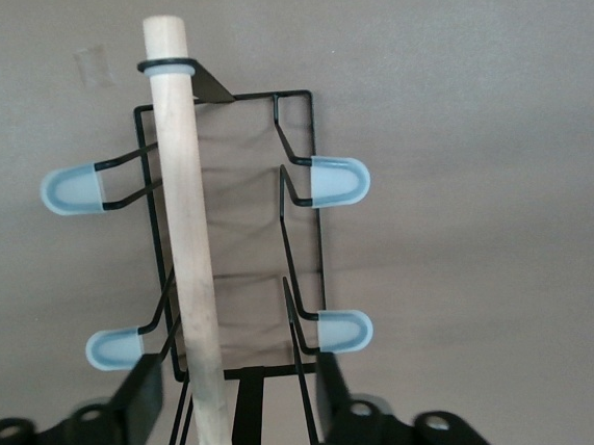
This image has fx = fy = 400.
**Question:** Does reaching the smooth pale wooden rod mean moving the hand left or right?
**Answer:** Left

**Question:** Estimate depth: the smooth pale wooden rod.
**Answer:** 12.5 cm

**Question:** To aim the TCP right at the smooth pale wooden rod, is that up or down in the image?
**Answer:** Up

